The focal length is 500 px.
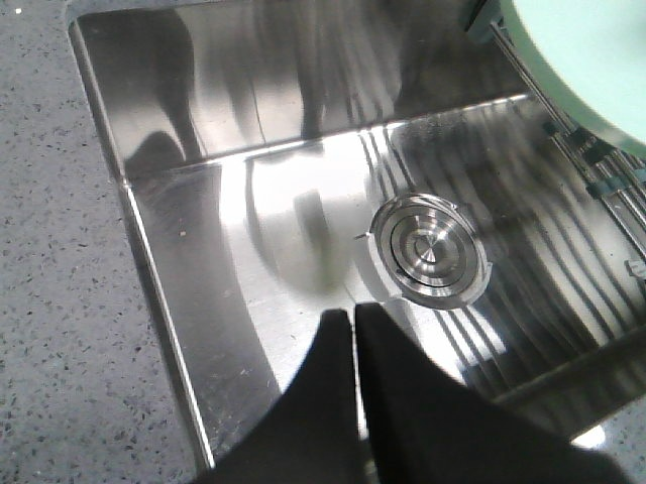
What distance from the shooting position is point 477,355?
0.48 meters

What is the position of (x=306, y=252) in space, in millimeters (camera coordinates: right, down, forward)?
(-4, 34, 502)

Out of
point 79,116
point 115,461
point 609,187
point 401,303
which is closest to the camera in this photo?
point 115,461

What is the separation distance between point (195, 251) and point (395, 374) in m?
0.39

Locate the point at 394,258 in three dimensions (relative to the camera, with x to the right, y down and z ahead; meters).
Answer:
(0.087, 0.041, 0.520)

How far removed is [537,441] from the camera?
0.06 metres

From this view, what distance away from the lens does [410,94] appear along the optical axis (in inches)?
22.03

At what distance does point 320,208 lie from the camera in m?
0.53

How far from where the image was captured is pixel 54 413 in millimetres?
202

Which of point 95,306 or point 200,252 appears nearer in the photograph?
point 95,306

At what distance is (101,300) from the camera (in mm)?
225

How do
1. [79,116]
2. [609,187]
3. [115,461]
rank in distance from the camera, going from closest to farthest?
[115,461], [79,116], [609,187]

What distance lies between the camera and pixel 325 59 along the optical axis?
18.80 inches

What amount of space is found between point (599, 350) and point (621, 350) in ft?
0.07

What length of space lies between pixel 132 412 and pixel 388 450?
6.48 inches

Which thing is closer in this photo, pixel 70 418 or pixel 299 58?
pixel 70 418

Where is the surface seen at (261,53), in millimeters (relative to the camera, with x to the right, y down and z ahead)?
(-43, -145, 439)

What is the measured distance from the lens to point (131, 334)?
222mm

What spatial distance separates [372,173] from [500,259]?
164 millimetres

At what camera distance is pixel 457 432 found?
0.213ft

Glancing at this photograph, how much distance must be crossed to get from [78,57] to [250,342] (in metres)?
0.26

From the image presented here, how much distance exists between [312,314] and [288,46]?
0.800 ft
